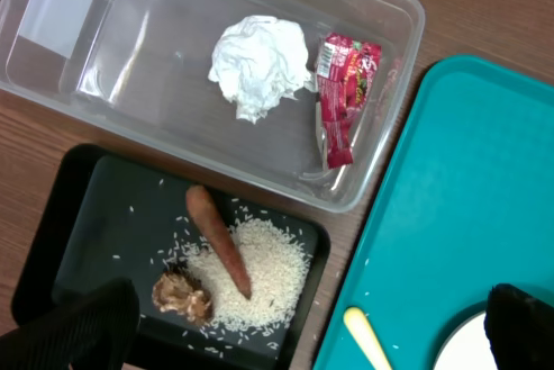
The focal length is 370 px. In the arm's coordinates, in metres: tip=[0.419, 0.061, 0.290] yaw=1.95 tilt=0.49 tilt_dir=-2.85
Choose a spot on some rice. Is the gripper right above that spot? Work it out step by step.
Rice: at (273, 256)
Spot straight below the gripper: (299, 208)
Offset right in the picture ≈ -0.027 m
Offset up in the picture ≈ -0.051 m
Picture right, in the arm's axes = (cos(yaw), sin(yaw)) = (cos(1.95), sin(1.95)) = (-0.370, 0.929)
Picture up, in the arm's axes = (-sin(yaw), cos(yaw)) = (-0.929, -0.370)
Move = offset right × picture right + offset up × picture up = -0.027 × (-0.370, 0.929) + (-0.051) × (-0.929, -0.370) = (0.057, -0.006) m
New position = tip + move = (0.419, 0.061) + (0.057, -0.006) = (0.476, 0.055) m
Distance to move = √(0.057² + (-0.006)²) = 0.057 m
Lined up (within 0.02 m)? 0.057 ≥ 0.02, so no
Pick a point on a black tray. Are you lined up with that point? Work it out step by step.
Black tray: at (91, 229)
Spot straight below the gripper: (299, 208)
Offset right in the picture ≈ -0.219 m
Offset up in the picture ≈ -0.026 m
Picture right, in the arm's axes = (cos(yaw), sin(yaw)) = (cos(1.95), sin(1.95)) = (-0.370, 0.929)
Picture up, in the arm's axes = (-sin(yaw), cos(yaw)) = (-0.929, -0.370)
Move = offset right × picture right + offset up × picture up = -0.219 × (-0.370, 0.929) + (-0.026) × (-0.929, -0.370) = (0.105, -0.194) m
New position = tip + move = (0.419, 0.061) + (0.105, -0.194) = (0.524, -0.133) m
Distance to move = √(0.105² + (-0.194)²) = 0.221 m
Lined up (within 0.02 m)? 0.221 ≥ 0.02, so no
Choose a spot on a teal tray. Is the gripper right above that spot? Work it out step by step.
Teal tray: at (526, 195)
Spot straight below the gripper: (299, 208)
Offset right in the picture ≈ 0.247 m
Offset up in the picture ≈ 0.018 m
Picture right, in the arm's axes = (cos(yaw), sin(yaw)) = (cos(1.95), sin(1.95)) = (-0.370, 0.929)
Picture up, in the arm's axes = (-sin(yaw), cos(yaw)) = (-0.929, -0.370)
Move = offset right × picture right + offset up × picture up = 0.247 × (-0.370, 0.929) + 0.018 × (-0.929, -0.370) = (-0.108, 0.223) m
New position = tip + move = (0.419, 0.061) + (-0.108, 0.223) = (0.311, 0.284) m
Distance to move = √((-0.108)² + 0.223²) = 0.248 m
Lined up (within 0.02 m)? 0.248 ≥ 0.02, so no
